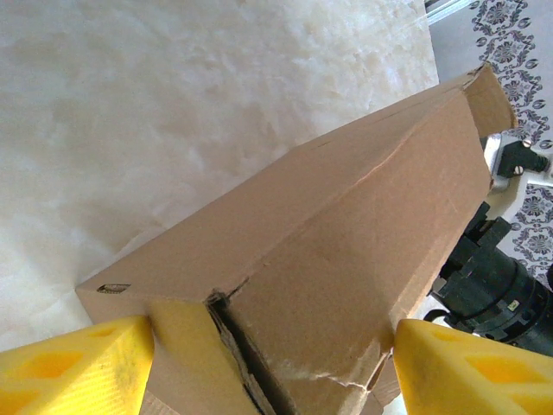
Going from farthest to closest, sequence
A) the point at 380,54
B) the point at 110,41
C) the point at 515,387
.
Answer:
the point at 380,54 > the point at 110,41 > the point at 515,387

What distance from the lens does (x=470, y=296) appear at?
0.732 feet

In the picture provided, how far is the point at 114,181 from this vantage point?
0.640ft

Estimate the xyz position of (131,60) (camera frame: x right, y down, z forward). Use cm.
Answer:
(-8.6, -9.3, 20.9)

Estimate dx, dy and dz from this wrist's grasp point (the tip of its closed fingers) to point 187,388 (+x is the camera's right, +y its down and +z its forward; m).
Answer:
(-0.025, 0.018, 0.004)

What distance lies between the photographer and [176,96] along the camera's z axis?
0.743 ft

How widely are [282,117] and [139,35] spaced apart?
0.123 metres

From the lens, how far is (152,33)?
22.0cm

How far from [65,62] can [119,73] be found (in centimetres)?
2.9

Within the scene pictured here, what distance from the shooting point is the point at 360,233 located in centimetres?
9.2

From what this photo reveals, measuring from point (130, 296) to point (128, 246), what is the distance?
0.104 m

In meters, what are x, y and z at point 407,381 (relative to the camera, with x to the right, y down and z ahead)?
(0.035, 0.044, 0.086)

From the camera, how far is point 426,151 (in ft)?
0.392

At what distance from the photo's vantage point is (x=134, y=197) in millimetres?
201

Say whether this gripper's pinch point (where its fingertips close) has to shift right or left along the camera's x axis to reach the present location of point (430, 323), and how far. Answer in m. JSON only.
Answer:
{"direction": "right", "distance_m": 0.040}

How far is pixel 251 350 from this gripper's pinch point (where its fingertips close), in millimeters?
27

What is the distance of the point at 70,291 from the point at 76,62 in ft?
0.413

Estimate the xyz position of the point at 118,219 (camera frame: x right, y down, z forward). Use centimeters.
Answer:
(-8.7, 0.5, 19.5)

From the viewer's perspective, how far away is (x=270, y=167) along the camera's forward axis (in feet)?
0.840

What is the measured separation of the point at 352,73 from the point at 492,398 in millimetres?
361

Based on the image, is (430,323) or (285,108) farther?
(285,108)

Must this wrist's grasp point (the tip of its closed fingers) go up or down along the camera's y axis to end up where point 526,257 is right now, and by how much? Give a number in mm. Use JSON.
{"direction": "down", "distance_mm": 40}

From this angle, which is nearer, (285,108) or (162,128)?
(162,128)

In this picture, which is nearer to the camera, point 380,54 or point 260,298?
point 260,298

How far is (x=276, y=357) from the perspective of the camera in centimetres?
7.0

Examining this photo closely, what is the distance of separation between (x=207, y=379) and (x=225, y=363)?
0.053 ft

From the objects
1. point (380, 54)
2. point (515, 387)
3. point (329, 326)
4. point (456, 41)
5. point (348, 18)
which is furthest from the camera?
point (456, 41)
